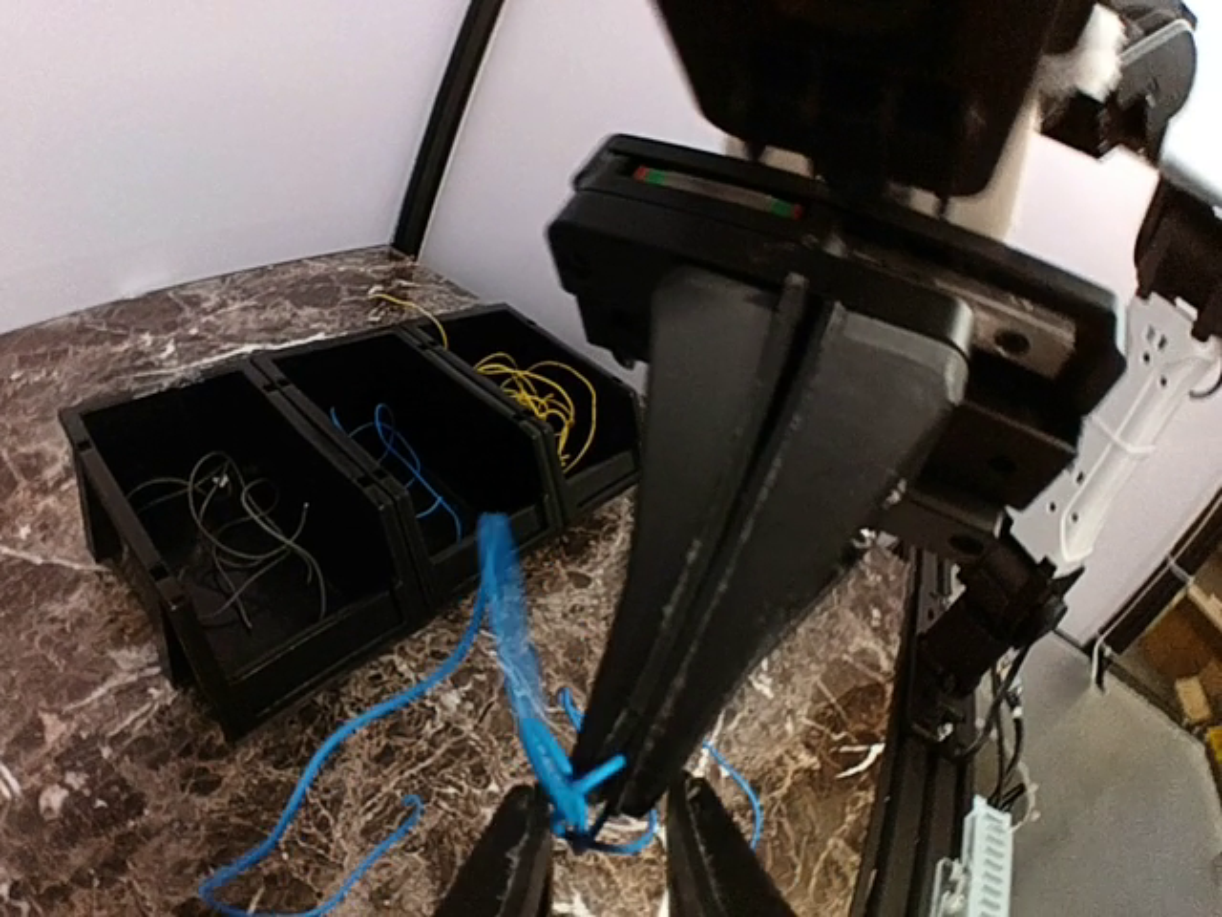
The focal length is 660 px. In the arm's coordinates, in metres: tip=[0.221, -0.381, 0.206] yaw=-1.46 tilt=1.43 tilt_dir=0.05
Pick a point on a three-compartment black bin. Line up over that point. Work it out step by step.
Three-compartment black bin: at (287, 610)
Where the gripper would land: (610, 809)
Offset right in the image ≈ -0.101 m
Offset up in the image ≈ 0.173 m
Image right, in the arm's axes = (cos(yaw), sin(yaw)) = (cos(-1.46), sin(-1.46)) = (0.111, -0.994)
Image up, in the arm's axes = (-sin(yaw), cos(yaw)) = (0.994, 0.111)
Move = offset right × image right + offset up × image up = -0.101 × (0.111, -0.994) + 0.173 × (0.994, 0.111) = (0.161, 0.120) m
Target = tip + move = (0.221, -0.381) + (0.161, 0.120) = (0.382, -0.261) m
Distance to move = √(0.161² + 0.120²) = 0.201 m
Lined up before the move (within 0.02 m)? 0.201 ≥ 0.02, so no
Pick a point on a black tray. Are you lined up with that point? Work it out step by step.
Black tray: at (482, 457)
Where the gripper would land: (610, 809)
Offset right in the image ≈ -0.023 m
Offset up in the image ≈ 0.302 m
Image right, in the arm's axes = (cos(yaw), sin(yaw)) = (cos(-1.46), sin(-1.46)) = (0.111, -0.994)
Image up, in the arm's axes = (-sin(yaw), cos(yaw)) = (0.994, 0.111)
Move = offset right × image right + offset up × image up = -0.023 × (0.111, -0.994) + 0.302 × (0.994, 0.111) = (0.298, 0.056) m
Target = tip + move = (0.221, -0.381) + (0.298, 0.056) = (0.519, -0.325) m
Distance to move = √(0.298² + 0.056²) = 0.303 m
Lined up (within 0.02 m)? 0.303 ≥ 0.02, so no
